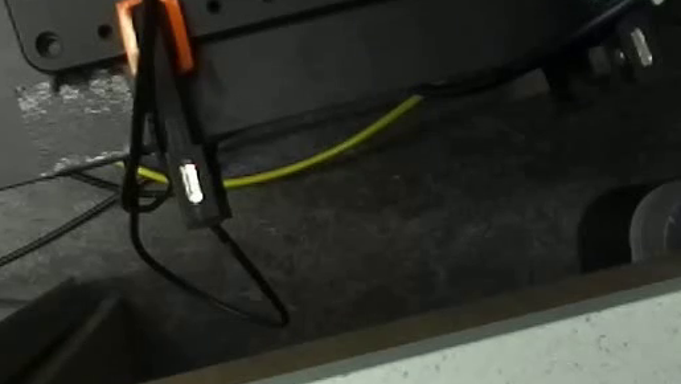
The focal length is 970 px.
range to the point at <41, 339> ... 83 centimetres
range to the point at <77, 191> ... 129 centimetres
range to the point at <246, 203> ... 128 centimetres
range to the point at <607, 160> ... 132 centimetres
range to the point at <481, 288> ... 131 centimetres
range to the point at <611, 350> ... 38 centimetres
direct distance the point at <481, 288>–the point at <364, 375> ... 95 centimetres
